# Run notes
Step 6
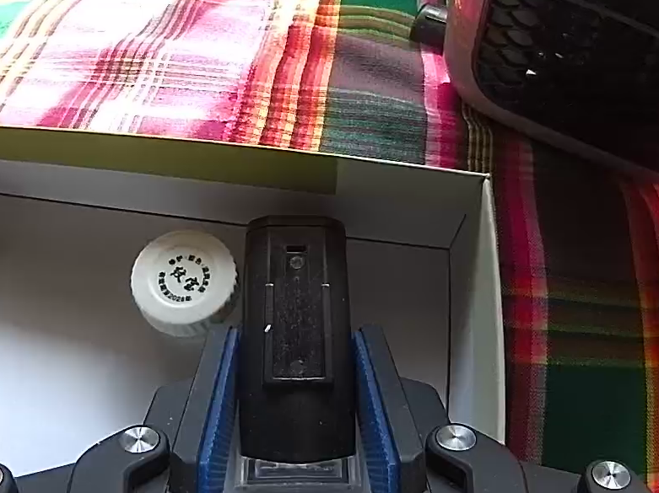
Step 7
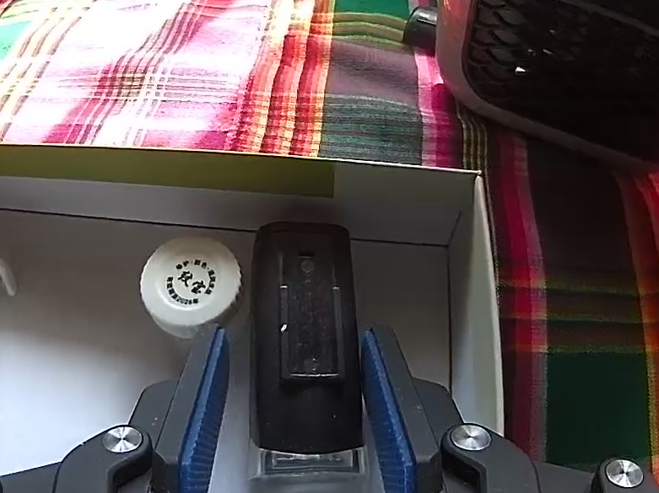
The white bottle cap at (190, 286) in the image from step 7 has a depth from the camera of 5.0 in.
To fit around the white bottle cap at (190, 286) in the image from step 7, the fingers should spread 1.0 in.
